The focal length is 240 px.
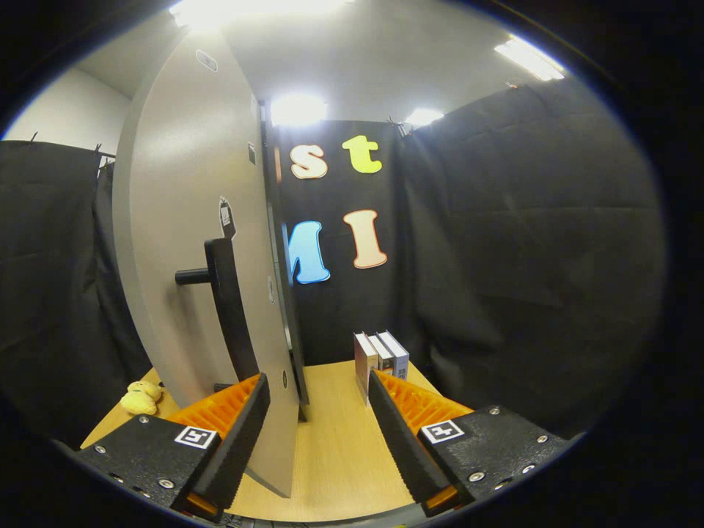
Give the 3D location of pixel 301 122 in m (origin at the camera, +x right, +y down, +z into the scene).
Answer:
(-0.233, -0.864, 1.049)

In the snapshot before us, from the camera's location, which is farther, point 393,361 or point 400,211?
point 400,211

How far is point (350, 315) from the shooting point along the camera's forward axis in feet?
3.70

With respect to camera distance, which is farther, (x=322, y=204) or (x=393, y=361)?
(x=322, y=204)

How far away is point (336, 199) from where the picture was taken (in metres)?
1.10

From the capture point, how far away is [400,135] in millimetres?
1176

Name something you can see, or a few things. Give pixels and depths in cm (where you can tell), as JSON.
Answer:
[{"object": "small yellow soft toy", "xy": [139, 398], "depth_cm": 38.7}, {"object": "wooden table", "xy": [334, 440], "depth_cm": 44.5}, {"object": "tall grey cabinet door", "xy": [188, 220]}]

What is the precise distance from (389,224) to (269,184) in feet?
2.73

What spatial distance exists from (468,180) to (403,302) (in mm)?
740

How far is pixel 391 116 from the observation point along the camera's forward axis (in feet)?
4.25

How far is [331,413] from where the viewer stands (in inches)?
21.98

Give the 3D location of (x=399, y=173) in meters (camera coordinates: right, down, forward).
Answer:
(0.264, -0.551, 1.188)

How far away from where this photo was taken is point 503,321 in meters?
0.81

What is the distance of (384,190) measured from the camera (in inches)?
45.90

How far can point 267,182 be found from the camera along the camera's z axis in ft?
1.34

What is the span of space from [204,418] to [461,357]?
1141mm

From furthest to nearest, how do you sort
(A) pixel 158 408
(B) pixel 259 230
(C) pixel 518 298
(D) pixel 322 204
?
(D) pixel 322 204
(C) pixel 518 298
(A) pixel 158 408
(B) pixel 259 230

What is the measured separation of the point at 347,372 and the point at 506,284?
71.8 centimetres
